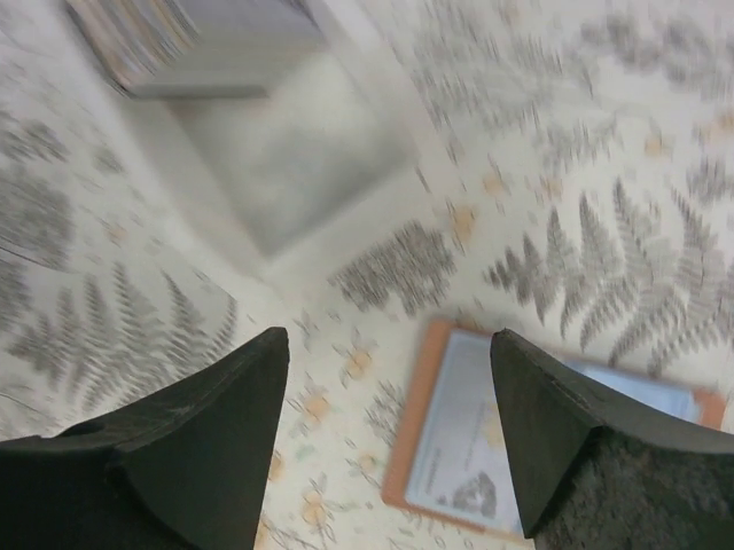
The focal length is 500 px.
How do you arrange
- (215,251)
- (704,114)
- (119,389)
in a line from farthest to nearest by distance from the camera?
1. (119,389)
2. (704,114)
3. (215,251)

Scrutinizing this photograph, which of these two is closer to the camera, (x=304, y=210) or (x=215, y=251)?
(x=215, y=251)

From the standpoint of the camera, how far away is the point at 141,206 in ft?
0.980

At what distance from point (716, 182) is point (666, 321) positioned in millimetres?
79

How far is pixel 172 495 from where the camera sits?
74mm

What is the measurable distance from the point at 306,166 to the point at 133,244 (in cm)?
11.3

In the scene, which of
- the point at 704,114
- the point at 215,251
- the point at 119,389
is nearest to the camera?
the point at 215,251

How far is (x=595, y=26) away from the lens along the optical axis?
10.48 inches

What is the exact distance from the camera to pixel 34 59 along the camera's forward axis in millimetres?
313

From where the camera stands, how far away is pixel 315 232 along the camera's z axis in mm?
237

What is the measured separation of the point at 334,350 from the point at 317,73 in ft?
0.518

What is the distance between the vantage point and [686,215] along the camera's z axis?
0.255m

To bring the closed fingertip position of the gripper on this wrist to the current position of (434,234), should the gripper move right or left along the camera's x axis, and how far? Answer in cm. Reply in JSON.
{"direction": "right", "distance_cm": 3.1}

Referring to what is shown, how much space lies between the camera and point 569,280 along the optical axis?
26.3cm

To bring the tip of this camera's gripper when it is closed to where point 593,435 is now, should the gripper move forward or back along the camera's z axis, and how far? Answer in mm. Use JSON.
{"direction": "back", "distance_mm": 76}

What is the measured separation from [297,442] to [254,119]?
0.187 meters

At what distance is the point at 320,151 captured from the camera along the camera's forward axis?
0.285 m

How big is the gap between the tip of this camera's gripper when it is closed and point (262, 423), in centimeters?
4.5

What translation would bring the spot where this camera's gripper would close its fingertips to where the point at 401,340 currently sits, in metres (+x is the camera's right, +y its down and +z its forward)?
(0.013, 0.016, 0.125)

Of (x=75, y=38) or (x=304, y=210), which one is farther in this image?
(x=304, y=210)

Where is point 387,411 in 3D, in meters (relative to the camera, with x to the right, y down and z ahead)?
(0.011, 0.076, 0.273)

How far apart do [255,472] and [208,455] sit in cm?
3.2

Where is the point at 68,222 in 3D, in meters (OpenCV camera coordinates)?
(-0.179, -0.031, 0.305)

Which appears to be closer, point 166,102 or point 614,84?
point 614,84

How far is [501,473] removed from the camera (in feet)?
0.821

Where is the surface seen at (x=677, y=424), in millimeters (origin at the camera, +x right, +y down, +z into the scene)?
(52, 25, 79)

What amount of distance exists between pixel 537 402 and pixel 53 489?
0.275 ft
